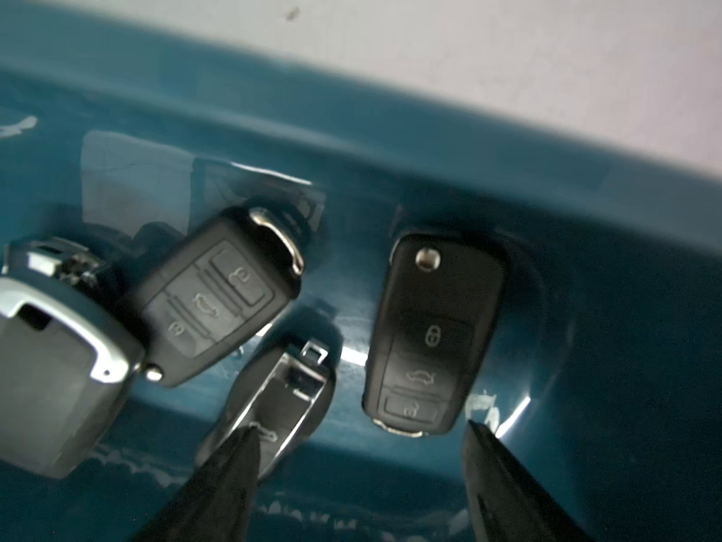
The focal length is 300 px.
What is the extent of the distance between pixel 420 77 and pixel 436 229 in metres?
0.038

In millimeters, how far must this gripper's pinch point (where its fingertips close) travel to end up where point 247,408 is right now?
40

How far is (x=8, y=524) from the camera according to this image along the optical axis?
111 millimetres

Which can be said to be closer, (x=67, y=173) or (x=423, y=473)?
(x=67, y=173)

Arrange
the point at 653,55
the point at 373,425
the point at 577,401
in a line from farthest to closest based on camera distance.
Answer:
the point at 373,425 > the point at 577,401 > the point at 653,55

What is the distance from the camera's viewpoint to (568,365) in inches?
3.86

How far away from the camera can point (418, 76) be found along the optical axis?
0.080 m

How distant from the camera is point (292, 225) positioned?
94 mm

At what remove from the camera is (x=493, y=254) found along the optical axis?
83 millimetres

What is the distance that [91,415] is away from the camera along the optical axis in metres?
0.094

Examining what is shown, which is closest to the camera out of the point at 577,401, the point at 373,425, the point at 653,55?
the point at 653,55

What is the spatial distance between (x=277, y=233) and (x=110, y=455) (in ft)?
0.417

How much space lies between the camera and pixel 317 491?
0.427ft

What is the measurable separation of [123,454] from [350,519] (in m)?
0.102

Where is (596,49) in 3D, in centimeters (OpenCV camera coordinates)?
(5.9, -5.1, 7.5)

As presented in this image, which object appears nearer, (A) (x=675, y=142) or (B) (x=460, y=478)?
(A) (x=675, y=142)

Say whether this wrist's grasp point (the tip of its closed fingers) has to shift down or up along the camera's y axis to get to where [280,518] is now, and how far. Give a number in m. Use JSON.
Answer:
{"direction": "down", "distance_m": 0.047}

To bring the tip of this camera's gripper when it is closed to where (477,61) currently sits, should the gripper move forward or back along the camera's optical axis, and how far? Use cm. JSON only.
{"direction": "back", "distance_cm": 1.7}

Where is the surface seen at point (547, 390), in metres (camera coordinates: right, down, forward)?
(0.064, 0.038, 0.104)

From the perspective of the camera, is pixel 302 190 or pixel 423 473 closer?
pixel 302 190

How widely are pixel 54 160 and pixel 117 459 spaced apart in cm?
11.6

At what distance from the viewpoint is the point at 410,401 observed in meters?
0.095

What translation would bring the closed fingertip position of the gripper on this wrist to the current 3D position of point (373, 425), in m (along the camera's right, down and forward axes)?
(0.004, 0.005, 0.022)

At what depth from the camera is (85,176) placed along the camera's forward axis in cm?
9.4

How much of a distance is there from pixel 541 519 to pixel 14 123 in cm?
16.7

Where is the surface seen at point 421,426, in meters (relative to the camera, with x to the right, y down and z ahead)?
(0.019, 0.046, 0.097)

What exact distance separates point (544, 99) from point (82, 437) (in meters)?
0.169
